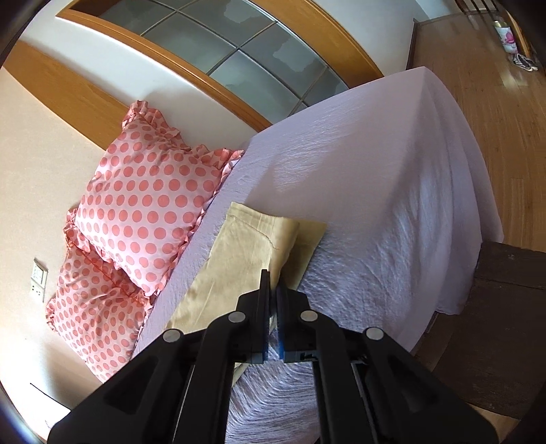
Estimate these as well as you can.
Input: the spot at (296,59) further than 60 centimetres from cam
Return a boolean.
Output: true
Input: How much distance separates the camera from the spot at (289,280)?
Output: approximately 12.5 centimetres
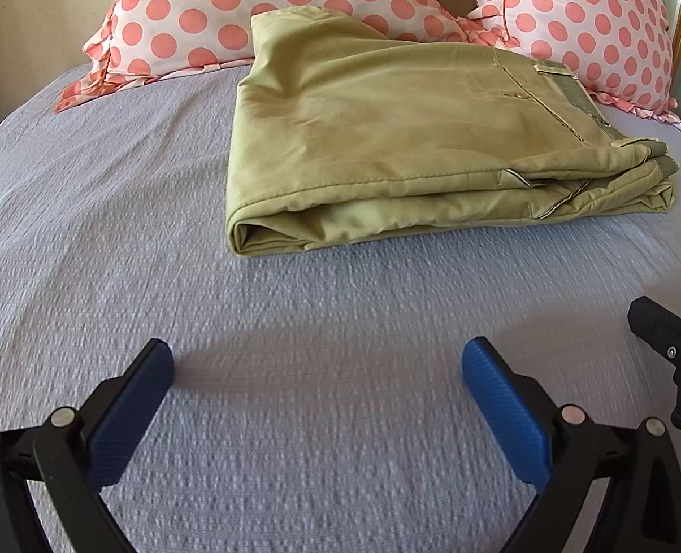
Input: the spot at (297,295) further than 20 centimetres from cam
Return a boolean.
Output: false
Input: How much distance separates the camera from the spot at (415,413)?
Output: approximately 10.4 centimetres
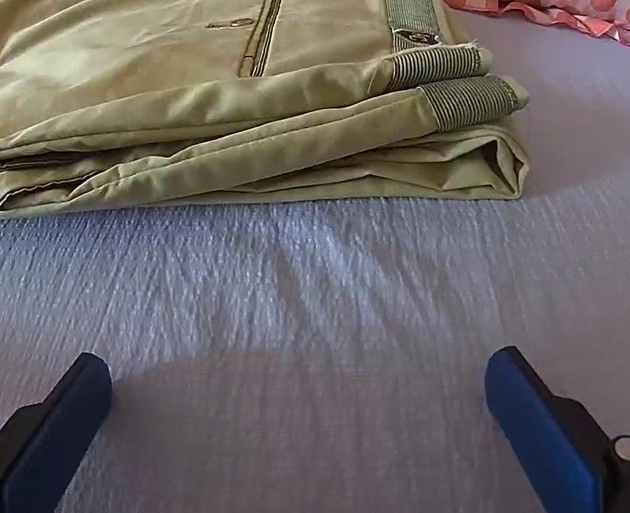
Input: the spot at (356,147) further than 19 centimetres from cam
Return a boolean.
Output: false
Input: How much distance separates the camera from the spot at (25,3)?
Output: approximately 22.7 centimetres
